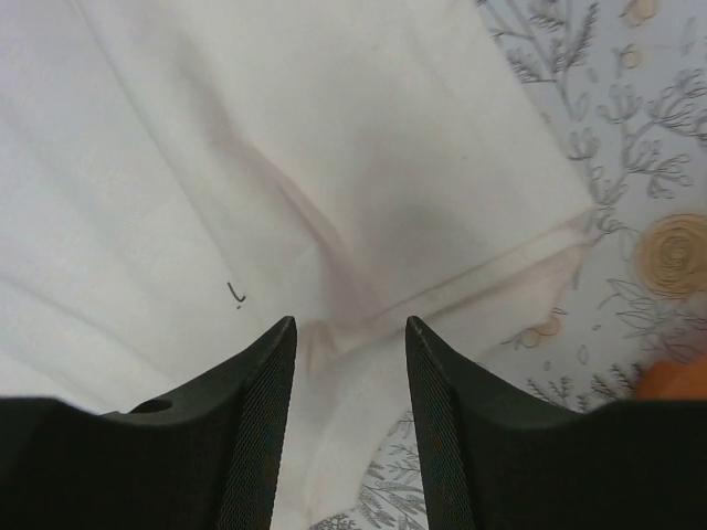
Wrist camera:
**Question:** What lateral offset separates the cloth at (x=303, y=154) from the gripper's fingertips, in centimetres? Digits only. Positive means right.
**Answer:** -2.3

**Question:** What is the depth gap between the gripper fingertips and the cloth at (x=303, y=154), along the approach direction only, in centimetres? Digits only.
**Answer:** 9.1

